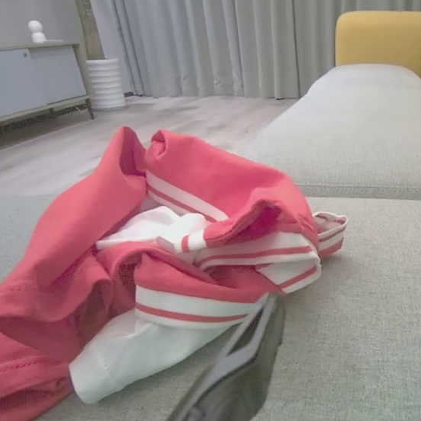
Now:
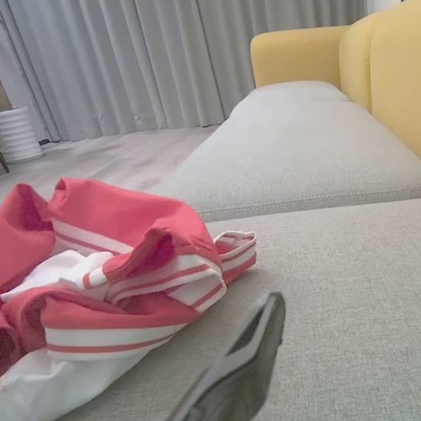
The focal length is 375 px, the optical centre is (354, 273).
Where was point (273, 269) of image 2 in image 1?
[357, 258]
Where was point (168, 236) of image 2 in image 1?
[275, 210]
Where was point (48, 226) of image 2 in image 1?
[142, 177]
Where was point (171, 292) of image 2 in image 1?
[261, 268]
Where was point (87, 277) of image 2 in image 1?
[186, 240]
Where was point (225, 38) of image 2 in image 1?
[312, 13]
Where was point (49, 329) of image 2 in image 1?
[141, 288]
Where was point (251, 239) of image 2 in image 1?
[342, 224]
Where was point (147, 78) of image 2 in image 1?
[232, 45]
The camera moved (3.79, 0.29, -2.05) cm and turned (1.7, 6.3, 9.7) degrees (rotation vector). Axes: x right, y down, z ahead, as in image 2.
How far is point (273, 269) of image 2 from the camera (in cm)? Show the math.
In image 1: (357, 258)
Lens distortion: small
Corrected for the turn = (357, 258) rotated by (-1.7, -6.3, -9.7) degrees = (314, 272)
Parallax in x = 314 - 273 = 41 px
Pixels from centre = 314 - 354 = -40 px
Depth = (focal length * move right - pixels from centre * move ahead) / parallax = (375 * 3.79 - (-40) * (-2.05)) / 41 = (1421.25 - 82) / 41 = 1339.25 / 41 = 32.7 cm
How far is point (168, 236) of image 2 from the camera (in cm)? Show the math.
In image 1: (275, 210)
Lens distortion: small
Corrected for the turn = (275, 210) rotated by (-1.7, -6.3, -9.7) degrees = (222, 238)
Parallax in x = 222 - 168 = 54 px
Pixels from centre = 222 - 354 = -132 px
Depth = (focal length * move right - pixels from centre * move ahead) / parallax = (375 * 3.79 - (-132) * (-2.05)) / 54 = (1421.25 - 270.6) / 54 = 1150.65 / 54 = 21.3 cm
